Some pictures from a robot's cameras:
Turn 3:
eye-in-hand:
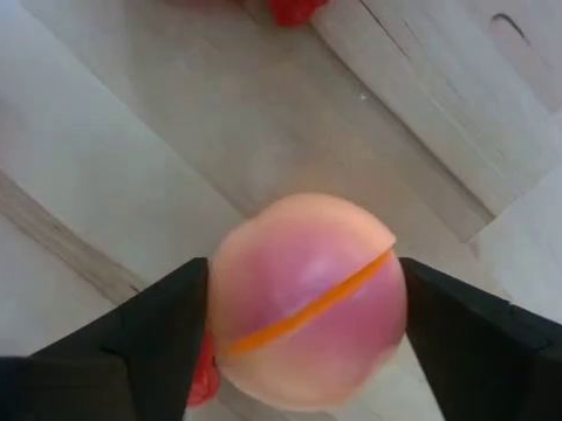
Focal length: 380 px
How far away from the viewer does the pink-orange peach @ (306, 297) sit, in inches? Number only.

3.4

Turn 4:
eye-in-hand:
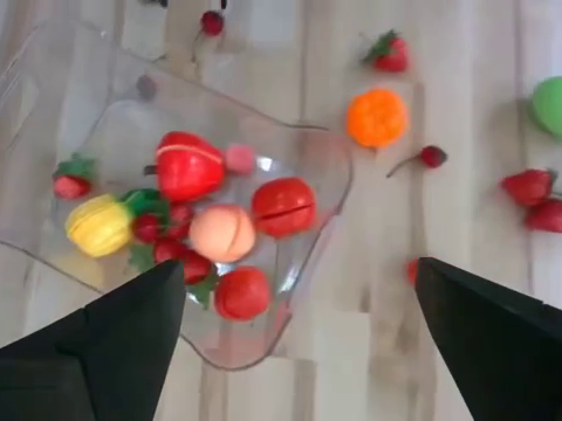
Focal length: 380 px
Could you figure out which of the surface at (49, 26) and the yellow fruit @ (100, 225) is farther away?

surface at (49, 26)

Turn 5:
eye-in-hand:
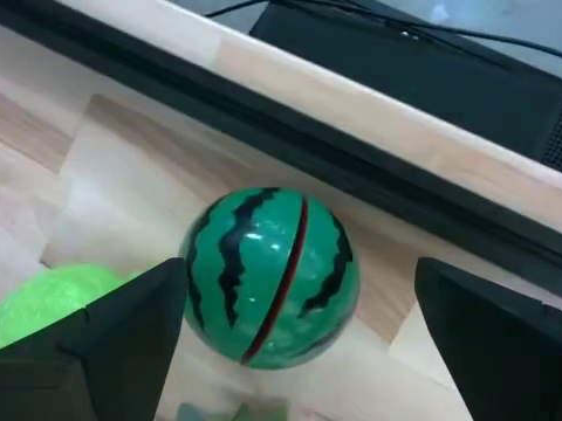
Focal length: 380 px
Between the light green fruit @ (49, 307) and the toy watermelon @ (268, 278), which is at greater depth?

light green fruit

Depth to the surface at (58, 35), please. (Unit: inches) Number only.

6.7

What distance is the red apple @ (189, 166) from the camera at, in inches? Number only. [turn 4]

12.2

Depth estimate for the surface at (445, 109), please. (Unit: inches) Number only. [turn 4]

14.5

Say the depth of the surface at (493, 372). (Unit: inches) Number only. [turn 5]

3.1

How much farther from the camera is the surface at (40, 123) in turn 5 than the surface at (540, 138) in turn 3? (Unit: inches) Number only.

2.9

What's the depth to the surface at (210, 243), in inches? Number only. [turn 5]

4.6

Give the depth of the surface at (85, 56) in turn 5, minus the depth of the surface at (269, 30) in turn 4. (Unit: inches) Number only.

-8.3

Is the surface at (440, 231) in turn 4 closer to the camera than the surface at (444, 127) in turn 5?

No

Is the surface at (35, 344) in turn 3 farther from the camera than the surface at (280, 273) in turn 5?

Yes

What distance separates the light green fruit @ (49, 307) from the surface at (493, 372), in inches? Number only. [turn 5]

5.7

